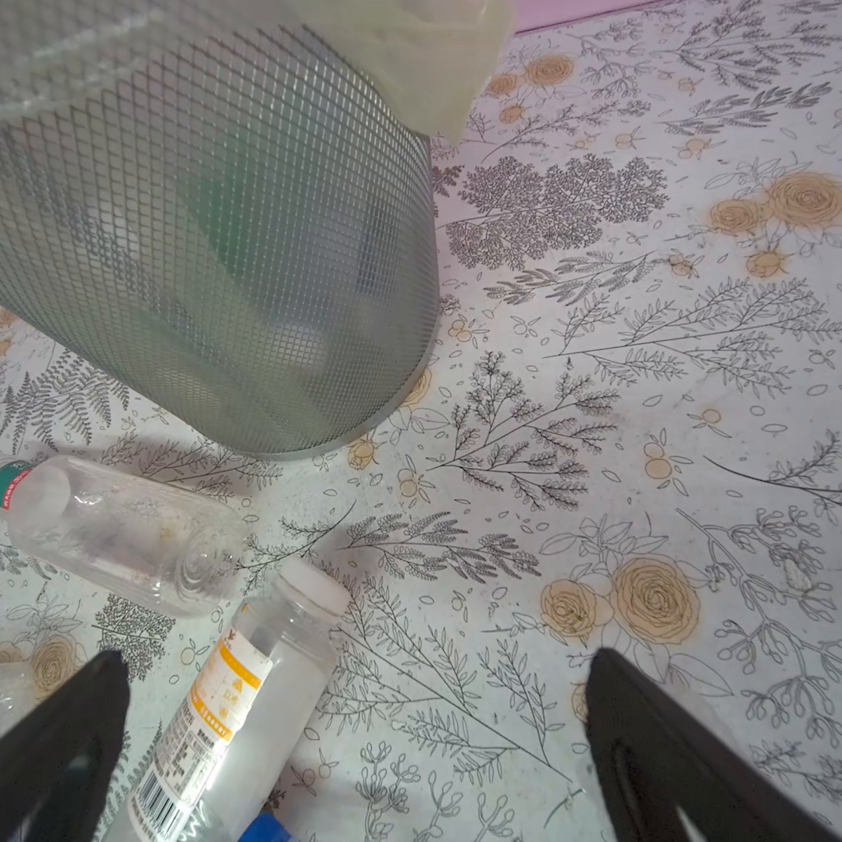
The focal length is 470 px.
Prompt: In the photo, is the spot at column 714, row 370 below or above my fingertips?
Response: above

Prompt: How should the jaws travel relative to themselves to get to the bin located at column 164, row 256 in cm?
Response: 6.3 left; 6.2 up; 9.2 forward

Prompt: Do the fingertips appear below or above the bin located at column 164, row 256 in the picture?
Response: below

